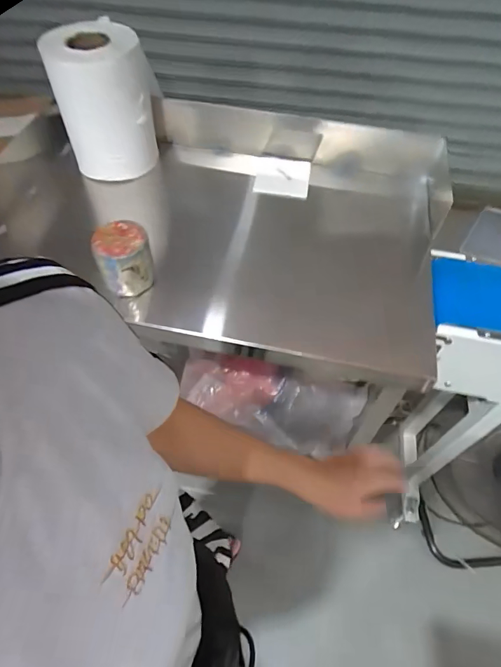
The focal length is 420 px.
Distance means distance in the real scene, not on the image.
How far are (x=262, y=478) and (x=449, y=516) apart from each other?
3.705 feet

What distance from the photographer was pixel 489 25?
1669 mm

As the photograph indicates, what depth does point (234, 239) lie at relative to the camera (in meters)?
0.810

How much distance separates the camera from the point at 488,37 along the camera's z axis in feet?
5.524

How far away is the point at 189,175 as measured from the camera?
0.880 meters

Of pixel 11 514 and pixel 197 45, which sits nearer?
pixel 11 514

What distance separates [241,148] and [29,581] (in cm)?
93.3

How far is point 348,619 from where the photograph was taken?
1.290m

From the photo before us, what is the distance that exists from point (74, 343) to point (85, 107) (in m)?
0.700

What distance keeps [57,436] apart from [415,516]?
1.329 meters

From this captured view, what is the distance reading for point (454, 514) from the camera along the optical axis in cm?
133.9

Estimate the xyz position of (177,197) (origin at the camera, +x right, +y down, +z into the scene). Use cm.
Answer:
(-14.5, -26.8, 83.4)

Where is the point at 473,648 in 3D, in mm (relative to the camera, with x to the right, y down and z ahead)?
(617, 874, 1169)

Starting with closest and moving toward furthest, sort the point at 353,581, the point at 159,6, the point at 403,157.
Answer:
the point at 159,6 < the point at 403,157 < the point at 353,581

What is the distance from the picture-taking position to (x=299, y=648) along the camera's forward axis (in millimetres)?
1270

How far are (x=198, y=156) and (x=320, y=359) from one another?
1.869 feet

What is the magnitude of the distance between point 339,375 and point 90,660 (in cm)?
50.8

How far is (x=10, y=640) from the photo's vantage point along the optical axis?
7.17 inches

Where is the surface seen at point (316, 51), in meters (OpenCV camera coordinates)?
(0.054, -0.231, 0.345)

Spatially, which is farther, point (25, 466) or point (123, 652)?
point (123, 652)

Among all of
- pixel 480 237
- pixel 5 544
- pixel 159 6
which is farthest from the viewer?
pixel 480 237

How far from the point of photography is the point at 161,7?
0.278m

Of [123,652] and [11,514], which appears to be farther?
[123,652]
